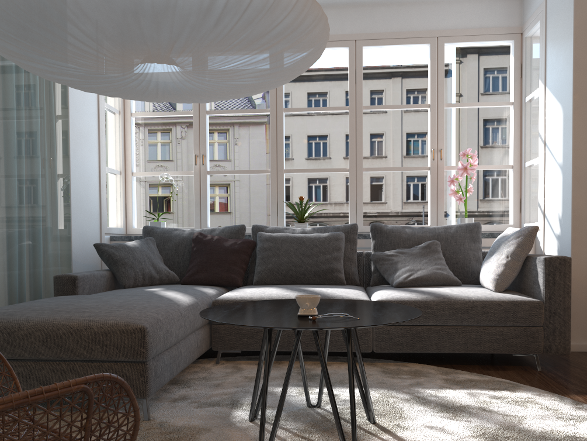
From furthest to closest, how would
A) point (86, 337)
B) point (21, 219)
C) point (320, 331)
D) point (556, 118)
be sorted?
point (556, 118)
point (21, 219)
point (320, 331)
point (86, 337)

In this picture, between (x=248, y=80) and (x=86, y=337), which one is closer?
(x=86, y=337)

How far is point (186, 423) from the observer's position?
6.64ft

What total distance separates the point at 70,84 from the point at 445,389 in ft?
7.50

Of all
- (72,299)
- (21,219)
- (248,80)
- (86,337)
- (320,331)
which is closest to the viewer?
(86,337)

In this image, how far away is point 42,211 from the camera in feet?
11.1

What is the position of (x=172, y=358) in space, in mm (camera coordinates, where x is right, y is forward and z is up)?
(-563, 2364, -643)

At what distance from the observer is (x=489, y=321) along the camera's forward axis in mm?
2887

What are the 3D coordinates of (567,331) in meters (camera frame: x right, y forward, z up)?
(1.54, 2.86, -0.62)

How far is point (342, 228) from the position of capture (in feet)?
12.9

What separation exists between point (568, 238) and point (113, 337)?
2960 millimetres

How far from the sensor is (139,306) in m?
2.45

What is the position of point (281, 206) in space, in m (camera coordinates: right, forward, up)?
(-0.11, 4.56, 0.12)

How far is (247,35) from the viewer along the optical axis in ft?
6.35

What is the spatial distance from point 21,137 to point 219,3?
2030mm

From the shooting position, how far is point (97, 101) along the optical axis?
422 centimetres

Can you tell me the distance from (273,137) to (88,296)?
228cm

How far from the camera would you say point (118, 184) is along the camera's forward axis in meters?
21.2

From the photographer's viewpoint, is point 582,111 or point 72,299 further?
point 582,111

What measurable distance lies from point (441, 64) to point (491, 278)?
2151mm

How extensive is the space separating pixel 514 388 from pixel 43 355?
218 centimetres

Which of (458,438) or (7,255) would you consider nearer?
(458,438)

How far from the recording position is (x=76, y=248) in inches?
150
